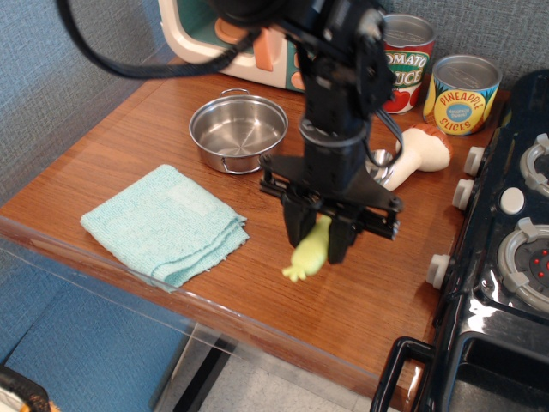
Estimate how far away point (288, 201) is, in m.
0.356
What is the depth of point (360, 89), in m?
0.275
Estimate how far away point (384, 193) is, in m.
0.335
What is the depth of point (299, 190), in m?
0.357
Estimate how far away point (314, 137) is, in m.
0.304
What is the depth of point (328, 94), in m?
0.288
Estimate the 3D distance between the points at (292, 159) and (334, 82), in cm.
8.8
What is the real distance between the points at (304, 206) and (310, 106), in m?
0.080
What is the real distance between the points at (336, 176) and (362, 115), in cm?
4.6
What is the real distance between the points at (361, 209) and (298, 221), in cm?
4.7
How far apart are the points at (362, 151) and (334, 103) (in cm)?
6.5
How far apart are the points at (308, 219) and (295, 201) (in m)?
0.031
